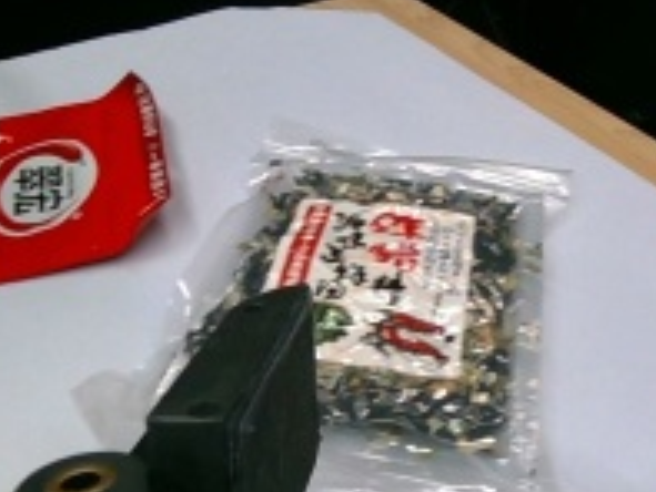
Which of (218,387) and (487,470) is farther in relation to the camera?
(487,470)

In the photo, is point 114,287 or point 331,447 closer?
point 331,447

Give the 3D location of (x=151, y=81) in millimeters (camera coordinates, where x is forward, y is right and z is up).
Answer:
(555, -123, 118)

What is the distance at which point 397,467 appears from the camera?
28.9 centimetres

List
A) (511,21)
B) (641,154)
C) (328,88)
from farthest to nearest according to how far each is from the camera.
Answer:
(511,21) > (328,88) > (641,154)

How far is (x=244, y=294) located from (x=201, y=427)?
11.45 inches

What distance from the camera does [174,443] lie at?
0.228 feet

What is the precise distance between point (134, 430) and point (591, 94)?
1614 millimetres

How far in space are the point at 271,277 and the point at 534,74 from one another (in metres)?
0.347

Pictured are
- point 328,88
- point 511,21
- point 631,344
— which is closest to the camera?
point 631,344

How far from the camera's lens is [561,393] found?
1.066 feet

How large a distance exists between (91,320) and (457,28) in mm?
441

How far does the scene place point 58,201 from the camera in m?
0.443

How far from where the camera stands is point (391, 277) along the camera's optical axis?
366 millimetres

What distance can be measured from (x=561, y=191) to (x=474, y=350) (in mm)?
147

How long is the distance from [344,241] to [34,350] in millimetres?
156

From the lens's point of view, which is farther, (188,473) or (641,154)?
(641,154)

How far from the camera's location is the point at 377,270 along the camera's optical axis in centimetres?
37.0

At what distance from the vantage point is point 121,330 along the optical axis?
1.212ft

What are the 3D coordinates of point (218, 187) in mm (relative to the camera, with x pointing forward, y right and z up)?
(455, -64, 35)

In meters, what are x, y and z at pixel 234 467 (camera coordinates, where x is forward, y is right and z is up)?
(0.069, -0.008, -0.021)

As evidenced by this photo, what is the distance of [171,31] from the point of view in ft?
2.017

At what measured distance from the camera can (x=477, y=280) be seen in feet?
1.195
